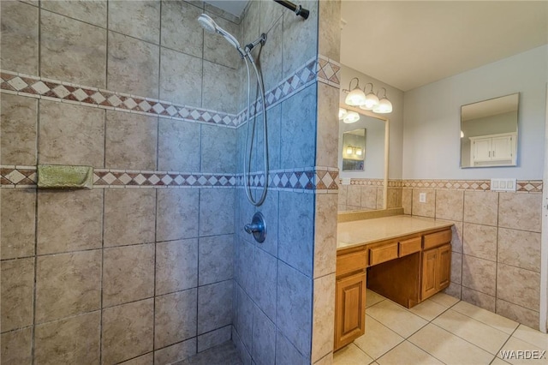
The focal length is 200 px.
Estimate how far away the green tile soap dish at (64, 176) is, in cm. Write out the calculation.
Endpoints: (37, 176), (93, 176)
Physical span ≈ 28.5 cm
Span in the image = 93 − 37 = 56 px
Distance = focal length × physical span ÷ span in the image = 200 × 28.5 ÷ 56 = 101.8 cm
